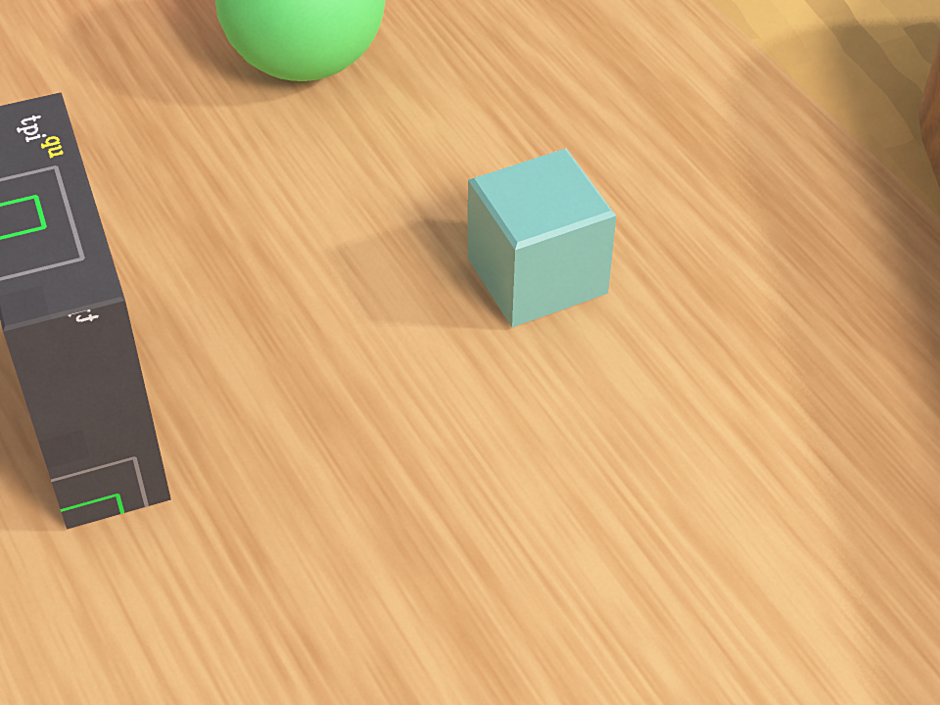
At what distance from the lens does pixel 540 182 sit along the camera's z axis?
0.481m

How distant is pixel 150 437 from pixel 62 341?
4.7 cm

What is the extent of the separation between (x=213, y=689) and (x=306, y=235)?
160 millimetres

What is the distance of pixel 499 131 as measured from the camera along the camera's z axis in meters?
0.548

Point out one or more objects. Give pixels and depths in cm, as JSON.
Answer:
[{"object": "block", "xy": [540, 236], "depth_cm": 46.7}]

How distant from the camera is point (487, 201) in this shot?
47.7cm

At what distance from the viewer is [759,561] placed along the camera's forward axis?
440mm

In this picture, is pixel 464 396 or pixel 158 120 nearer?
pixel 464 396

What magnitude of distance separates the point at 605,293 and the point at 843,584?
0.117 meters

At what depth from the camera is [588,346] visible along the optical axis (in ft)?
1.602

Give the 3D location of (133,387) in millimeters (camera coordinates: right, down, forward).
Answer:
(-84, 9, 411)

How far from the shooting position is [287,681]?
416 mm

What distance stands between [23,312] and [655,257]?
207 millimetres

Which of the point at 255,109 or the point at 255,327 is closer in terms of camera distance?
the point at 255,327

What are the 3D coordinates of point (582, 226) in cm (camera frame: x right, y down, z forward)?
(3.2, -3.6, 47.1)

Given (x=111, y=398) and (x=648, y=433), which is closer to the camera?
(x=111, y=398)

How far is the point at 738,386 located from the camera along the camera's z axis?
1.571ft

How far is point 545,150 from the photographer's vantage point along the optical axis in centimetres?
54.3
